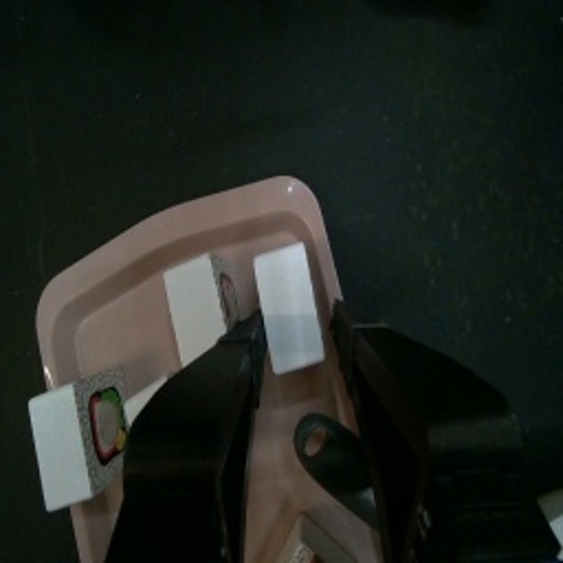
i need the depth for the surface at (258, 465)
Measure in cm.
About 16.8 centimetres.

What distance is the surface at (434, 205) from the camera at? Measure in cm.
That's 16.9 centimetres.

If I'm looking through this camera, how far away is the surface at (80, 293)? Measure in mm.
175 millimetres, roughly.

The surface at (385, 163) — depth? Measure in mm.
I'd say 172 millimetres.

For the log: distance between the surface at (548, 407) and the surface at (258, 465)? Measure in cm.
Around 13.9 centimetres.

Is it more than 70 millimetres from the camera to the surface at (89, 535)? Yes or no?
Yes

